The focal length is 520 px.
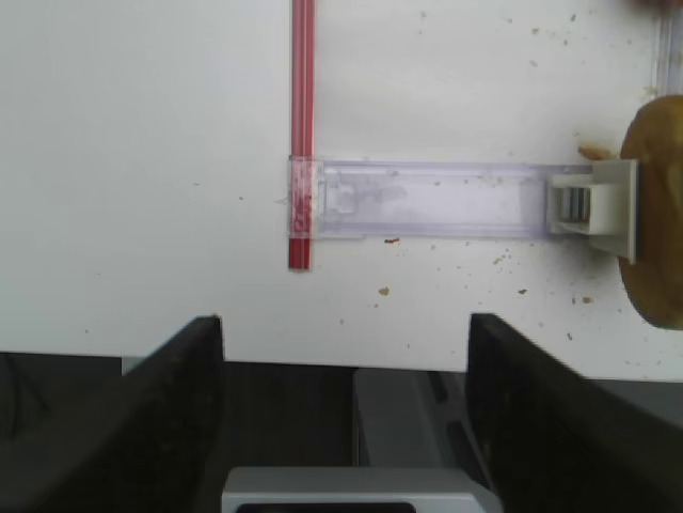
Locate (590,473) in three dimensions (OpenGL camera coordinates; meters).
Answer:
(0.031, -0.030, -0.066)

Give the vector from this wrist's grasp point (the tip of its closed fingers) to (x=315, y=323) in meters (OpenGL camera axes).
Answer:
(-0.014, -0.017, -0.138)

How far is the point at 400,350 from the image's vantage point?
259 millimetres

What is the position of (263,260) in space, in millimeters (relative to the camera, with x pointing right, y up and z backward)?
(-39, -14, -256)

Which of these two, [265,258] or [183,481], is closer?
[183,481]

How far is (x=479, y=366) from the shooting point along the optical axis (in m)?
0.109

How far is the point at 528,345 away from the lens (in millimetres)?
99

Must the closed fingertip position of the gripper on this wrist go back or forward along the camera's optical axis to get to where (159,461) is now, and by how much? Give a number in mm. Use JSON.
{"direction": "back", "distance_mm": 38}

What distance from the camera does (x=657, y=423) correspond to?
0.072 metres

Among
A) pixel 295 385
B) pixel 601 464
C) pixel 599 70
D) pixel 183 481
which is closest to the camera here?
pixel 601 464

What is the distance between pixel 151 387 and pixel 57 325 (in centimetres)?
21.1

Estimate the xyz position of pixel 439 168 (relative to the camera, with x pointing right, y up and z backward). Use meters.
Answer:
(0.046, 0.030, -0.248)

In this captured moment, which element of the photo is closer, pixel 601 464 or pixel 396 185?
pixel 601 464

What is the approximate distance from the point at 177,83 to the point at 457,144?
0.135 m

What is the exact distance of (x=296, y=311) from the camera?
0.848ft

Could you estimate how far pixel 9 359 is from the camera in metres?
0.906

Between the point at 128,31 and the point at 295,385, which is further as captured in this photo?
the point at 295,385

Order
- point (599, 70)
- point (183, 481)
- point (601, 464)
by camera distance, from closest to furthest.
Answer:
point (601, 464)
point (183, 481)
point (599, 70)

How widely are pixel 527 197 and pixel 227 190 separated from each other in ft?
0.470

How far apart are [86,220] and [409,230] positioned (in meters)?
0.157

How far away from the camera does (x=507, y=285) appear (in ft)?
0.834

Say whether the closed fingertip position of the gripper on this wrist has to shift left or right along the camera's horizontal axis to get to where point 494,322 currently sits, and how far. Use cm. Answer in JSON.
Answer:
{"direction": "right", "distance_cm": 3.1}

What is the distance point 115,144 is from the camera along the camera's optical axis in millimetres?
252

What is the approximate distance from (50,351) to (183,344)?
204 mm

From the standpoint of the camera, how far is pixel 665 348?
25.6cm

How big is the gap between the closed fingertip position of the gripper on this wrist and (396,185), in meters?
0.140

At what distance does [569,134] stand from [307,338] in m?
0.158
